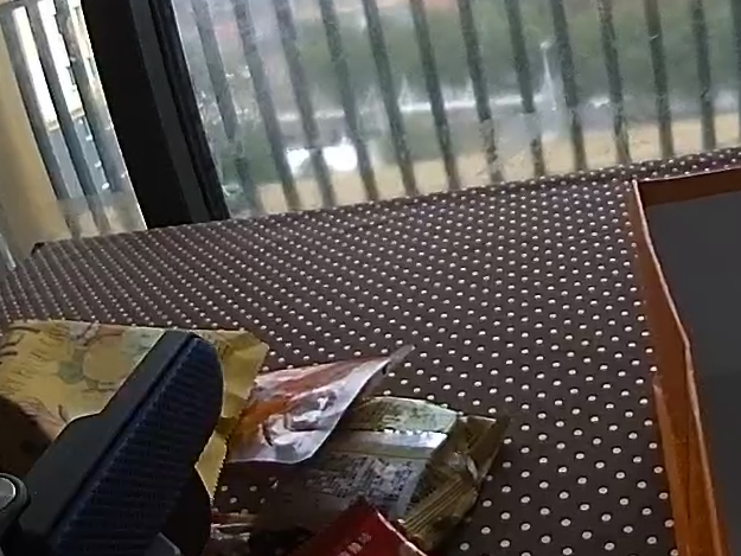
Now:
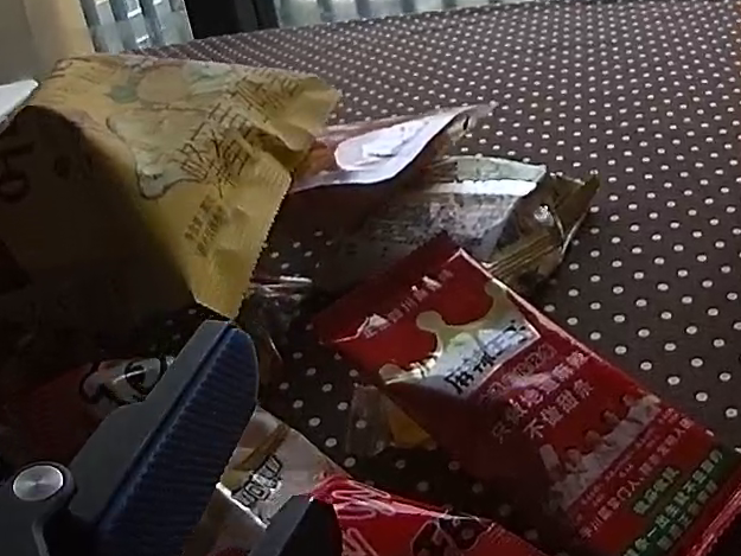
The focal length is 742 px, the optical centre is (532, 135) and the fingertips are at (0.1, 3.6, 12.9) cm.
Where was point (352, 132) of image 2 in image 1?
[281, 386]
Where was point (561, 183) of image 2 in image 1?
[474, 425]
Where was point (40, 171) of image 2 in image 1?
[9, 449]
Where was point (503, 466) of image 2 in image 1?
out of view
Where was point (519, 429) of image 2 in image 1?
out of view
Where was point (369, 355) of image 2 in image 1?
out of view
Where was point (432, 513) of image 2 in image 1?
out of view
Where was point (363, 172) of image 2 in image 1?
[289, 448]
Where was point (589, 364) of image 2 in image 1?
out of view
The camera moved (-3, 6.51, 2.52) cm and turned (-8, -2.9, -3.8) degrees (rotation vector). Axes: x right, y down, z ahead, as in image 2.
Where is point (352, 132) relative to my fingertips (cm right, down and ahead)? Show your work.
Same point in image 1: (281, 386)
Lens distortion: too large to triangulate
Estimated depth ~ 30.5 cm
Right of the camera ~ -7.6 cm
Down from the camera ~ -0.2 cm
From the fingertips = (right, down, depth) - fingertips = (-7.6, -0.2, 30.5) - (0.1, 3.6, 12.9) = (-7.7, -3.8, 17.6) cm
If I closed now, would that point be between the fingertips? no
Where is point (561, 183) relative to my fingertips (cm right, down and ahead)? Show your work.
Same point in image 1: (474, 425)
Lens distortion: too large to triangulate
Estimated depth ~ 32.1 cm
Right of the camera = (x - centre x) * depth / focal length = (561 - 532) * 32.1 / 742 = 1.3 cm
Down from the camera = (y - centre y) * depth / focal length = (183 - 135) * 32.1 / 742 = 2.1 cm
From the fingertips = (right, down, depth) - fingertips = (1.3, 2.1, 32.1) - (0.1, 3.6, 12.9) = (1.2, -1.5, 19.2) cm
If I closed now, would that point be between the fingertips? no
